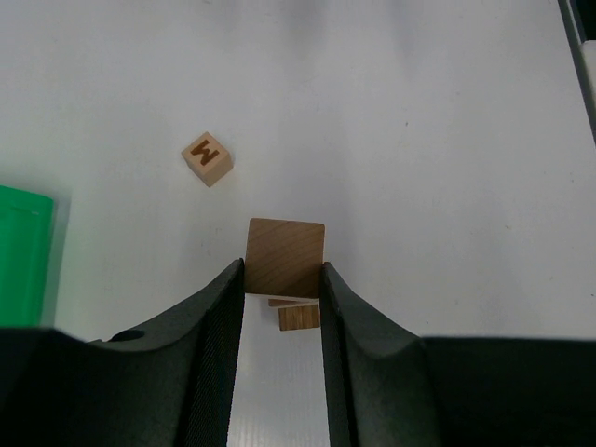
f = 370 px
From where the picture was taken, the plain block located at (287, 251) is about 5.5 inches away.
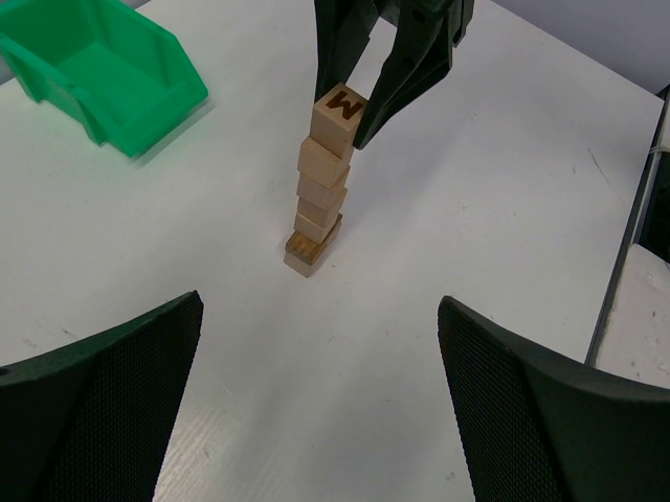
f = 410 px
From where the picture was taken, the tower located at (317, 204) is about 12.9 inches away.
